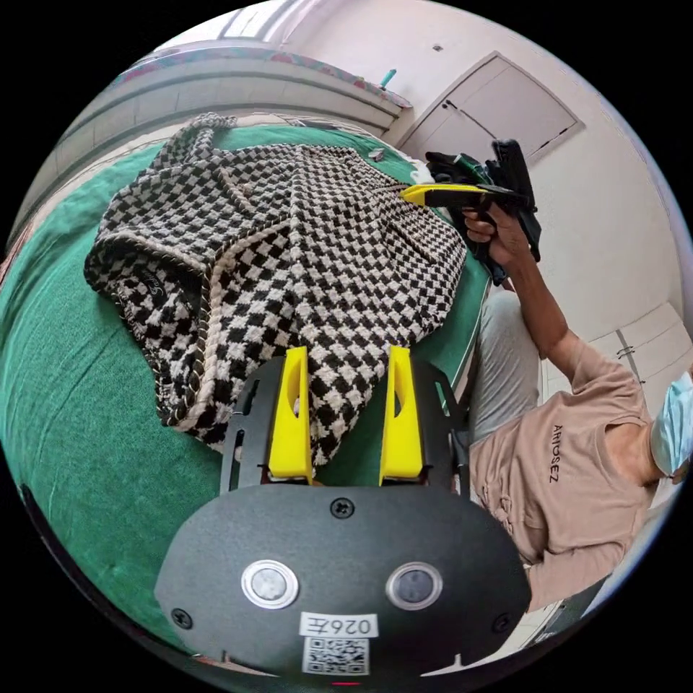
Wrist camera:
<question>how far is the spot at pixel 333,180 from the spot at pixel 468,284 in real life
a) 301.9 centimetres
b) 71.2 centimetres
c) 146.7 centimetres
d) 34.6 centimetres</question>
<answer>d</answer>
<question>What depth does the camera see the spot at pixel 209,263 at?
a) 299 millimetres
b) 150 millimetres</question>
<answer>b</answer>
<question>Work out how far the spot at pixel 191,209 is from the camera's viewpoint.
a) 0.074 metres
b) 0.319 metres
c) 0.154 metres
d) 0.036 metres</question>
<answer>c</answer>
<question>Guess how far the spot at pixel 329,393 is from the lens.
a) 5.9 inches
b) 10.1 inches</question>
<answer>a</answer>
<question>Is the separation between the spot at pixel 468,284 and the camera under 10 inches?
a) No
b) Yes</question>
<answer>a</answer>
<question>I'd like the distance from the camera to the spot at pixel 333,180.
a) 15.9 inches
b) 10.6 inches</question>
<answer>b</answer>
